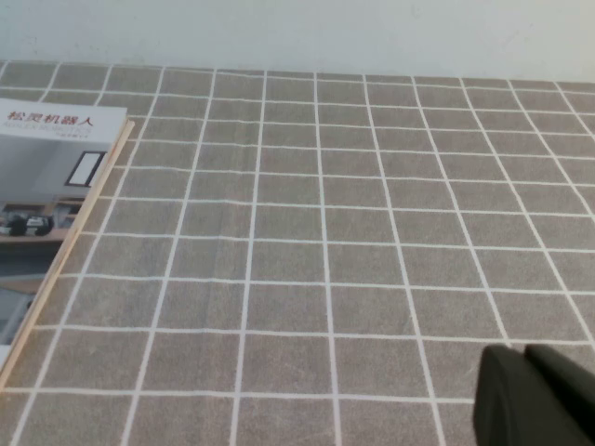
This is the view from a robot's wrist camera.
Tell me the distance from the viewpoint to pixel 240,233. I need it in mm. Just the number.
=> 362
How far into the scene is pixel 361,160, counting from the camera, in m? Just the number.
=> 0.435
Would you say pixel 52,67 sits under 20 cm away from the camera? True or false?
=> False.
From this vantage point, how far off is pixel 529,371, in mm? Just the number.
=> 102
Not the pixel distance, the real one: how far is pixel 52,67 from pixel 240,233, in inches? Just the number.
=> 11.2
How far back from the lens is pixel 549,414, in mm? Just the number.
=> 89
